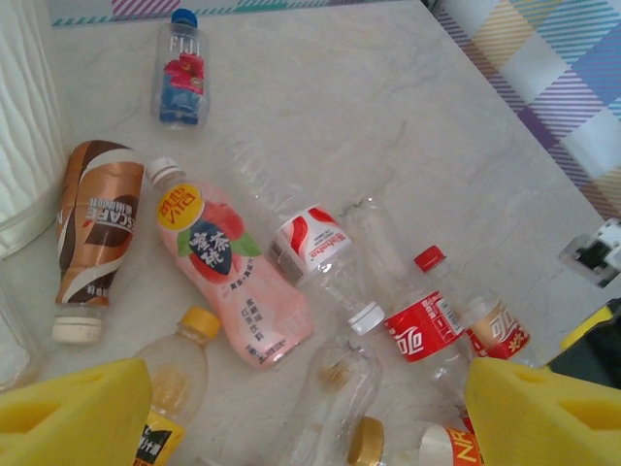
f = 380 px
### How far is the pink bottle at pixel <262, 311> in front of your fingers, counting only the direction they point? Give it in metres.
0.171 metres

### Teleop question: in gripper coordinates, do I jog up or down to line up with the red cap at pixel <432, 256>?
down

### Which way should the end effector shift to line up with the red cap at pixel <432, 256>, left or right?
right

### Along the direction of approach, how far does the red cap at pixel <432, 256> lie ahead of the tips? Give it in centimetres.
28.6 centimetres

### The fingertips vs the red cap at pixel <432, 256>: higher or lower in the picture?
lower

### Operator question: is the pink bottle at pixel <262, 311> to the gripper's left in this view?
yes

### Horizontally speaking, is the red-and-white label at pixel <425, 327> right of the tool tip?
yes

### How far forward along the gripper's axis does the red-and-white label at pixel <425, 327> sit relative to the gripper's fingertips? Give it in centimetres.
20.2 centimetres

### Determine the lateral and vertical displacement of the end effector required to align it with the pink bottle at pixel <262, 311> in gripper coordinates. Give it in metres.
left by 0.033 metres / down by 0.110 metres

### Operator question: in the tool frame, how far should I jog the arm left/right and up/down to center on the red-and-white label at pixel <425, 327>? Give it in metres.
right by 0.108 metres / down by 0.153 metres

